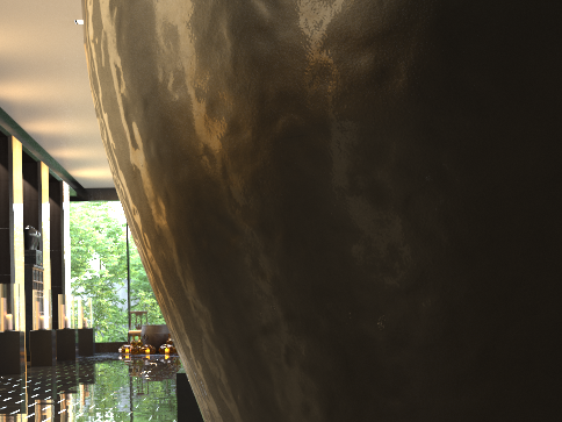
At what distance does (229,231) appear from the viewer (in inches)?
10.3

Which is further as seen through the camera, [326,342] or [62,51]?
[62,51]

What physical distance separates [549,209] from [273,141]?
0.06 metres

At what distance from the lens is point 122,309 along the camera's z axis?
107ft

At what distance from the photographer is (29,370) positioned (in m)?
16.7

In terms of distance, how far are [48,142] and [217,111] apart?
2079cm

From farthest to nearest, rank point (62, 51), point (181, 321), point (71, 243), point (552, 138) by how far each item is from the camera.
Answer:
point (71, 243) → point (62, 51) → point (181, 321) → point (552, 138)

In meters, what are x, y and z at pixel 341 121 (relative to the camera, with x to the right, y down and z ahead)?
(0.01, -0.02, 0.23)

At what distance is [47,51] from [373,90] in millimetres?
14124

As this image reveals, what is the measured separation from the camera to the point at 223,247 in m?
0.27

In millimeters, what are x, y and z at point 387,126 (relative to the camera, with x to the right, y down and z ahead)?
(23, -18, 228)

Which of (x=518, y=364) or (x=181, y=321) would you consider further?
(x=181, y=321)

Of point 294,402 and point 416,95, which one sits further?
point 294,402

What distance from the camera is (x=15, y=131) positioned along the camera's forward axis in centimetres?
1878

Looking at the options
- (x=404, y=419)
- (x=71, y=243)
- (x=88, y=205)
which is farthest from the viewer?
(x=88, y=205)

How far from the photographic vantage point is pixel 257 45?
0.24 meters

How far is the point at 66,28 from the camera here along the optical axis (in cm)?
1282

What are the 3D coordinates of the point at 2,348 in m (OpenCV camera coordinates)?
(-4.25, 2.08, 15.38)

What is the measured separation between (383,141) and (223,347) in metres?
0.08

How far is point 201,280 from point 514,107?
10 centimetres

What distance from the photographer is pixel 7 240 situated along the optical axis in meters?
18.1

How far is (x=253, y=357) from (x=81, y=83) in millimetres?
15800

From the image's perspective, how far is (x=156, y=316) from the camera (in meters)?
29.6
